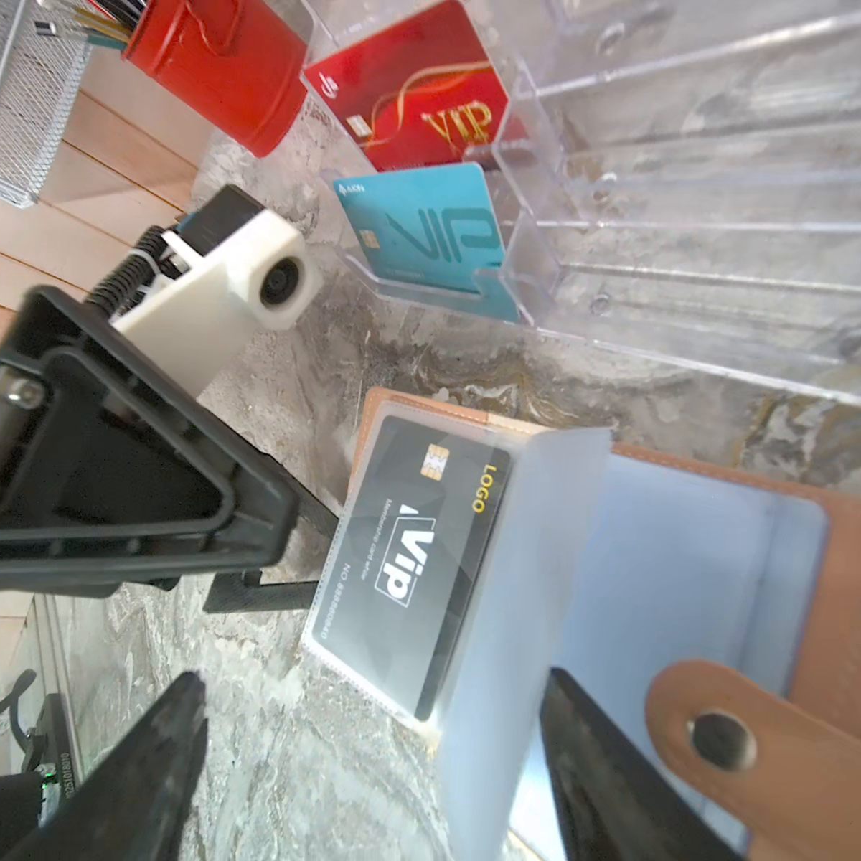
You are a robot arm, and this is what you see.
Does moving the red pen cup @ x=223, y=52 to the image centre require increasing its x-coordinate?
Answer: Yes.
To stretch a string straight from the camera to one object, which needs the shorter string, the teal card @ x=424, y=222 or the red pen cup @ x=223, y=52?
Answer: The teal card.
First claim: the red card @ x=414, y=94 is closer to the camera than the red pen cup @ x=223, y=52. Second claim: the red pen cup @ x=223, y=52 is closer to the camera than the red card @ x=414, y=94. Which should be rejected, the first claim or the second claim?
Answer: The second claim.
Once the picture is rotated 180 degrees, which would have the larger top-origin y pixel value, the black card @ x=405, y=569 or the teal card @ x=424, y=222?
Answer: The teal card.
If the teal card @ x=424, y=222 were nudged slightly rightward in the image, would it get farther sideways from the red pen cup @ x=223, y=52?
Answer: Yes.
